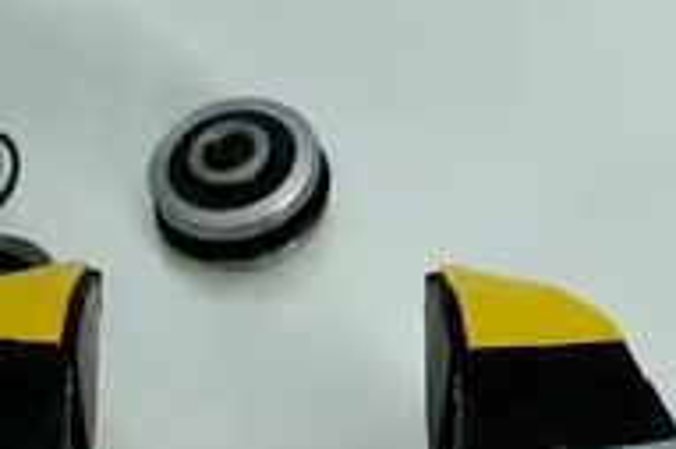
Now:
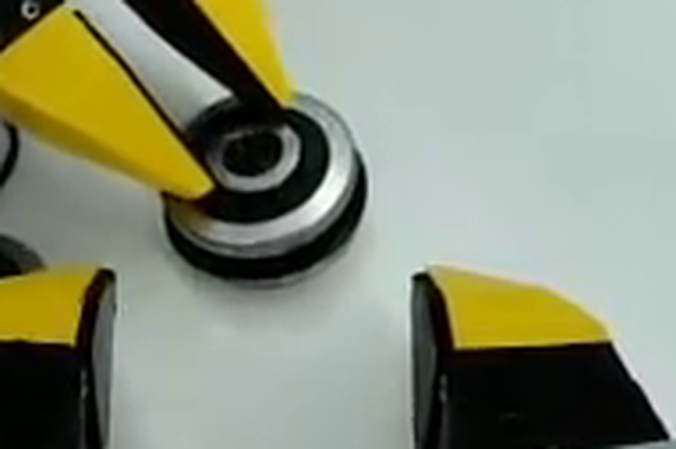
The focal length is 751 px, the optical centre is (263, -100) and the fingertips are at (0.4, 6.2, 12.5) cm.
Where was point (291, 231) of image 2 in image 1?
[263, 215]
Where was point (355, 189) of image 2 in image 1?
[319, 178]
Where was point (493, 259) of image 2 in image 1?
[500, 260]
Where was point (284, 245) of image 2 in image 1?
[258, 228]
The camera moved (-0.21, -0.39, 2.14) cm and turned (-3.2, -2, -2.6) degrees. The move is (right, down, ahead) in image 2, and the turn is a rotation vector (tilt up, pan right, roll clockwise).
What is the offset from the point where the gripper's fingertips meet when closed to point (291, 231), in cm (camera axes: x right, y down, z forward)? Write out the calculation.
Match in image 1: (263, 215)
Lens distortion: significant, but it mostly cancels in the depth
Corrected for the turn = (263, 215) rotated by (3.2, 2, 2.6) degrees = (276, 167)
Parallax in y = 167 - 231 = -64 px
Pixels from centre = 167 - (-100) = 267 px
Depth = (focal length · move down - pixels from centre · move ahead) / parallax = (751 · (-0.39) - 267 · 2.14) / (-64) = (-292.89 - 571.38) / (-64) = -864.27 / (-64) = 13.5 cm
Right of the camera ≈ 0.5 cm
Down from the camera ≈ 6.4 cm
From the fingertips = (right, down, depth) - fingertips = (0.5, 6.4, 13.5) - (0.4, 6.2, 12.5) = (0.1, 0.2, 1.0) cm
If I closed now, would that point be between the fingertips? maybe
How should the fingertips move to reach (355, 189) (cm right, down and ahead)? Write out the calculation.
Match in image 1: (319, 178)
Lens distortion: significant, but it mostly cancels in the depth
Corrected for the turn = (319, 178) rotated by (3.2, 2, 2.6) degrees = (333, 135)
Parallax in y = 135 - 189 = -54 px
Pixels from centre = 135 - (-100) = 235 px
Depth = (focal length · move down - pixels from centre · move ahead) / parallax = (751 · (-0.39) - 235 · 2.14) / (-54) = (-292.89 - 502.9) / (-54) = -795.79 / (-54) = 14.7 cm
Right of the camera ≈ 1.9 cm
Down from the camera ≈ 6.0 cm
From the fingertips = (right, down, depth) - fingertips = (1.9, 6.0, 14.7) - (0.4, 6.2, 12.5) = (1.5, -0.2, 2.2) cm
If I closed now, would that point be between the fingertips? no
